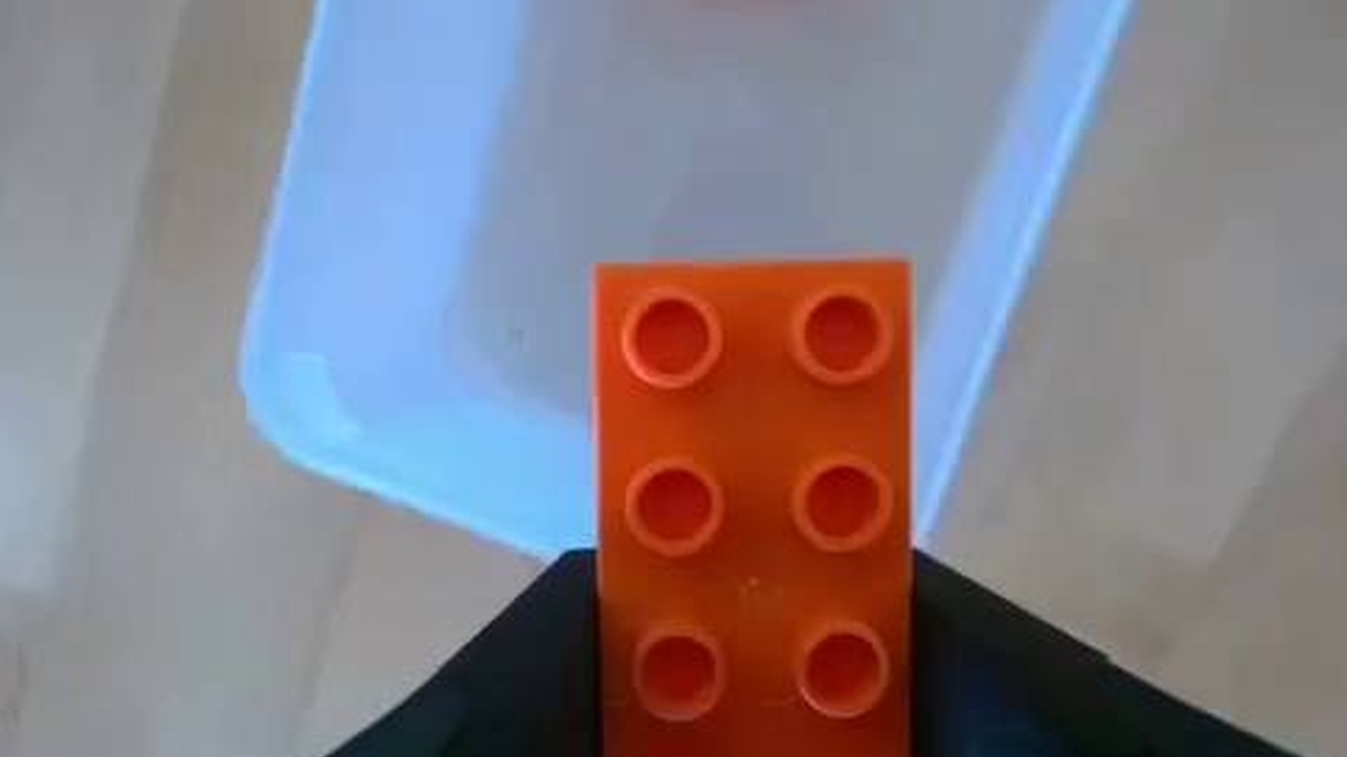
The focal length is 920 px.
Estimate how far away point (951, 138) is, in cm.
19.5
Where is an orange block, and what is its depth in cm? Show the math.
Position in the image: (750, 353)
Edge pixels: (599, 577), (909, 570)
Apparent size = sqrt((909 - 599)^2 + (577 - 570)^2) = 310 px
Actual size ≈ 3.1 cm
Distance from the camera = focal length * actual size / apparent size = 920 * 3.1 / 310 = 9.2 cm
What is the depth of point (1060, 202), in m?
0.192
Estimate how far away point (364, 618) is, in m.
0.253
